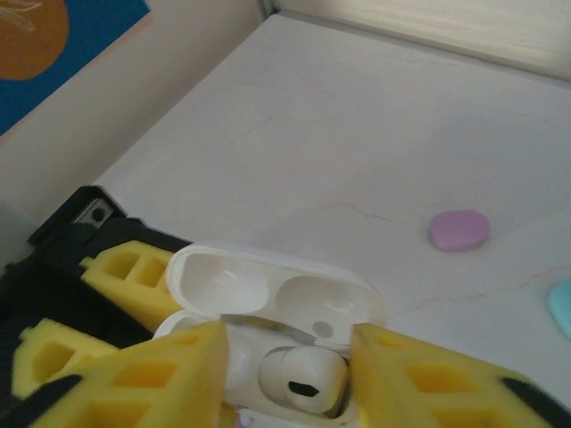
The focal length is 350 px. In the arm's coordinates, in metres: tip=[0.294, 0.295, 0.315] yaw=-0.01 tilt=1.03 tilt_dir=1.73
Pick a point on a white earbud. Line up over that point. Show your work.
White earbud: pixel (303, 379)
Spot straight below the gripper: (288, 339)
Error right in the picture ≈ 0.004 m
Error up in the picture ≈ -0.010 m
Picture right, in the arm's axes = (cos(yaw), sin(yaw)) = (cos(-0.01), sin(-0.01)) = (1.000, -0.010)
Picture up, in the arm's axes = (-sin(yaw), cos(yaw)) = (0.010, 1.000)
Move = error right × picture right + error up × picture up = 0.004 × (1.000, -0.010) + (-0.010) × (0.010, 1.000) = (0.004, -0.010) m
New position = tip + move = (0.294, 0.295) + (0.004, -0.010) = (0.298, 0.285) m
Length of the move = √(0.004² + (-0.010)²) = 0.011 m
Already lined up (within 0.02 m)? 0.011 < 0.02, so yes
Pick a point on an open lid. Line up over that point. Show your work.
Open lid: pixel (277, 290)
Spot straight below the gripper: (288, 339)
Error right in the picture ≈ -0.001 m
Error up in the picture ≈ 0.011 m
Picture right, in the arm's axes = (cos(yaw), sin(yaw)) = (cos(-0.01), sin(-0.01)) = (1.000, -0.010)
Picture up, in the arm's axes = (-sin(yaw), cos(yaw)) = (0.010, 1.000)
Move = error right × picture right + error up × picture up = -0.001 × (1.000, -0.010) + 0.011 × (0.010, 1.000) = (-0.001, 0.011) m
New position = tip + move = (0.294, 0.295) + (-0.001, 0.011) = (0.293, 0.306) m
Length of the move = √((-0.001)² + 0.011²) = 0.011 m
Already lined up (within 0.02 m)? 0.011 < 0.02, so yes
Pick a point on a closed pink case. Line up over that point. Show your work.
Closed pink case: pixel (459, 229)
Spot straight below the gripper: (288, 339)
Error right in the picture ≈ 0.117 m
Error up in the picture ≈ 0.161 m
Picture right, in the arm's axes = (cos(yaw), sin(yaw)) = (cos(-0.01), sin(-0.01)) = (1.000, -0.010)
Picture up, in the arm's axes = (-sin(yaw), cos(yaw)) = (0.010, 1.000)
Move = error right × picture right + error up × picture up = 0.117 × (1.000, -0.010) + 0.161 × (0.010, 1.000) = (0.119, 0.160) m
New position = tip + move = (0.294, 0.295) + (0.119, 0.160) = (0.413, 0.455) m
Length of the move = √(0.119² + 0.160²) = 0.199 m
Already lined up (within 0.02 m)? 0.199 ≥ 0.02, so no
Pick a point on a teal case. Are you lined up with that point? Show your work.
Teal case: pixel (562, 308)
Spot straight below the gripper: (288, 339)
Error right in the picture ≈ 0.185 m
Error up in the picture ≈ 0.073 m
Picture right, in the arm's axes = (cos(yaw), sin(yaw)) = (cos(-0.01), sin(-0.01)) = (1.000, -0.010)
Picture up, in the arm's axes = (-sin(yaw), cos(yaw)) = (0.010, 1.000)
Move = error right × picture right + error up × picture up = 0.185 × (1.000, -0.010) + 0.073 × (0.010, 1.000) = (0.186, 0.071) m
New position = tip + move = (0.294, 0.295) + (0.186, 0.071) = (0.480, 0.366) m
Length of the move = √(0.186² + 0.071²) = 0.199 m
Lined up (within 0.02 m)? 0.199 ≥ 0.02, so no
